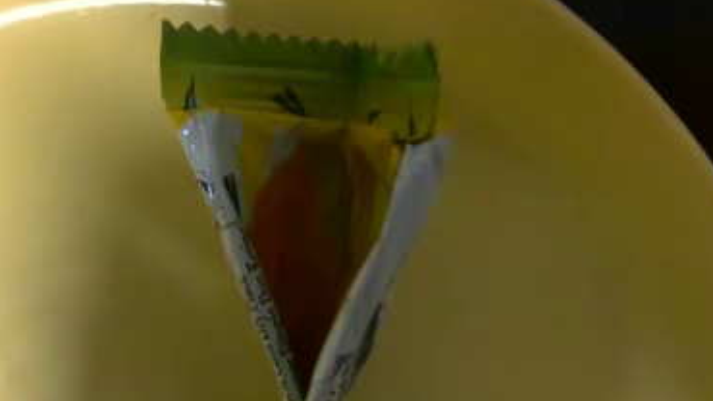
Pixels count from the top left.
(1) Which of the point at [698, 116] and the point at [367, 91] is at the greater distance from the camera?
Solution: The point at [698, 116].
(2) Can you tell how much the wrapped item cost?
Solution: No, I can't tell its price from this photo.
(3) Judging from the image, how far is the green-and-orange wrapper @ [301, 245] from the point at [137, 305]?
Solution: 3.0 centimeters.
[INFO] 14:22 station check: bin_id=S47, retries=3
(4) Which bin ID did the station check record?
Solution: The station check recorded bin ID S47.
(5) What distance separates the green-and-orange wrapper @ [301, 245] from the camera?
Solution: 8.5 centimeters.
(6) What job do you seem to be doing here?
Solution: I may be picking up or putting down a wrapper, but this one photo doesn't make the task certain.
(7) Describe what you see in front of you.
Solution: A wrapper with a zigzag-cut green end and pale printed edges lies on a smooth, yellowish surface with a curved rim. Its middle looks orange to dark red. The area beyond the rim, in the top right corner, is dark.
